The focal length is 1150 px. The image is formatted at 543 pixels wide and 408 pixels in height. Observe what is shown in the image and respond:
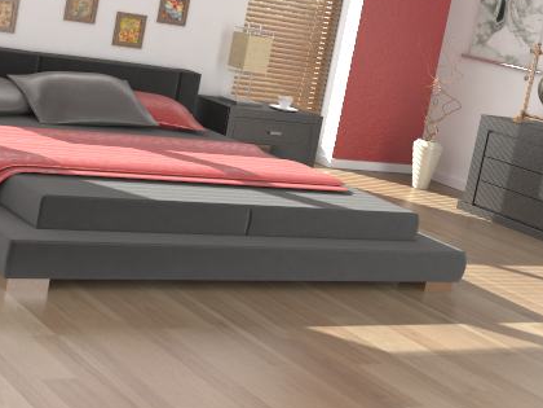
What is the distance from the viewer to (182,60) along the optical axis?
22.7ft

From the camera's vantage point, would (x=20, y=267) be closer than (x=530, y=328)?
Yes

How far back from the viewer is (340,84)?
7909mm

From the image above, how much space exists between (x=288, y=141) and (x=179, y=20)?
994 mm

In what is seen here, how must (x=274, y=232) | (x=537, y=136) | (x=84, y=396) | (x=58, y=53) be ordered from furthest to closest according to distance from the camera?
(x=537, y=136) > (x=58, y=53) > (x=274, y=232) > (x=84, y=396)

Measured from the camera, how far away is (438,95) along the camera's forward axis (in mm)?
8294

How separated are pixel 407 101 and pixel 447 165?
0.52 meters

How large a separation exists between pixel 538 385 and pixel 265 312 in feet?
3.18

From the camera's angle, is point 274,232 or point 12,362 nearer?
point 12,362

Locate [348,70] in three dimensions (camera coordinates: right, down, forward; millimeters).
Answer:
(520, -907, 7853)

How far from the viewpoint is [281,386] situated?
3.56m

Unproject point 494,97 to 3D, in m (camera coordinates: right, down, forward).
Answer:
(1.49, -0.72, 7.90)

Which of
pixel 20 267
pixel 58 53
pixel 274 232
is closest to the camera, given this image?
pixel 20 267

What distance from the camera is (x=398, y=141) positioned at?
8.29 meters

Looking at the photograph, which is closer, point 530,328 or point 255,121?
point 530,328

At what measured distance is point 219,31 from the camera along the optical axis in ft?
23.0

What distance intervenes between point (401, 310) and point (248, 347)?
3.43ft

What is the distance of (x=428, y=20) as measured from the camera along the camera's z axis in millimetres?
8145

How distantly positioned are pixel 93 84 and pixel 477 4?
10.8 ft

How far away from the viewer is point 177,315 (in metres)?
4.03

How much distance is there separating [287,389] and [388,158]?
486 centimetres

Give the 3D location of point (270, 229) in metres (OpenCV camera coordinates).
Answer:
(-0.01, 0.10, 4.67)

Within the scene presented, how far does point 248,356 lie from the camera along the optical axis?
3.77 meters
